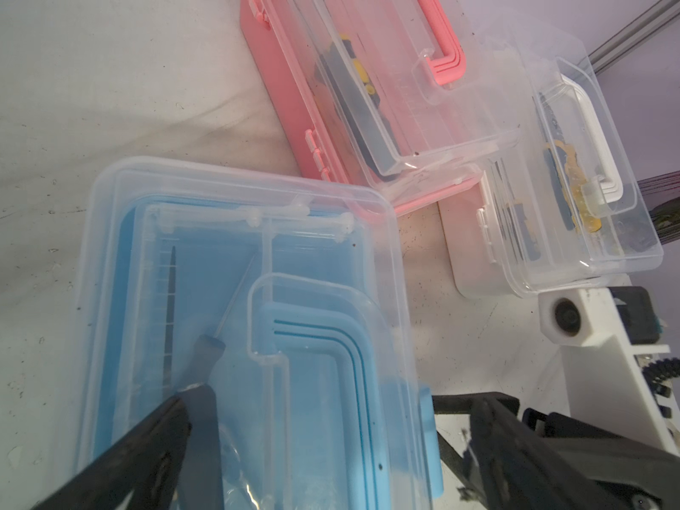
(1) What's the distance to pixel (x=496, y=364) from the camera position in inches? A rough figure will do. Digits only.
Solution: 13
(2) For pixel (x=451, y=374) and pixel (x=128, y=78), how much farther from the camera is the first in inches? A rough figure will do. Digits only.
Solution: 2
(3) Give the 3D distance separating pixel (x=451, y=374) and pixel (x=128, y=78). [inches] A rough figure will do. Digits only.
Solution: 16
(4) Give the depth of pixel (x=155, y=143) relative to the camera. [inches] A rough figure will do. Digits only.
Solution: 9
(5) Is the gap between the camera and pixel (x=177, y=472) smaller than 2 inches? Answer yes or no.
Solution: no
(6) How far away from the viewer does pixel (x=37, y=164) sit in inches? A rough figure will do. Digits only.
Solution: 8
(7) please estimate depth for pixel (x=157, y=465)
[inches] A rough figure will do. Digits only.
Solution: 3
